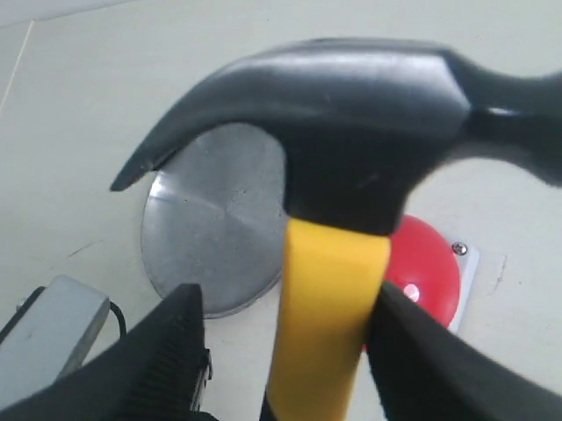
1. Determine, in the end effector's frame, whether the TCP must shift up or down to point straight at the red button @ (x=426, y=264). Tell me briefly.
It's down in the gripper's frame.
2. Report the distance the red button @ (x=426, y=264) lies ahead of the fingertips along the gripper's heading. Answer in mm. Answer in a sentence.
The forward distance from the fingertips along the gripper's pointing direction to the red button @ (x=426, y=264) is 126 mm.
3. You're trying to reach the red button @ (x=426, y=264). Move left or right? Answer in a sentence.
For alignment with the red button @ (x=426, y=264), the direction of travel is right.
